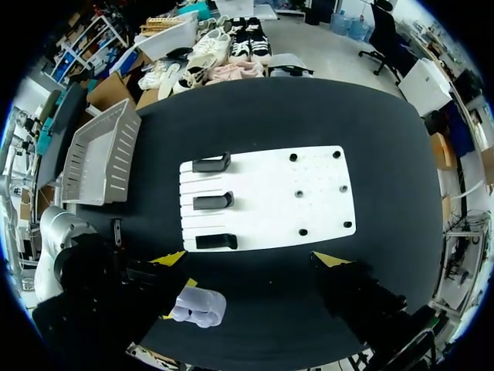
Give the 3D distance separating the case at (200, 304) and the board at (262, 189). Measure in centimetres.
19 centimetres
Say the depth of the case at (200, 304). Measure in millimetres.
96 millimetres
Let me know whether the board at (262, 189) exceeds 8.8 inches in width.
no
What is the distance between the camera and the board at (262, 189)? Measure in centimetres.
26 centimetres
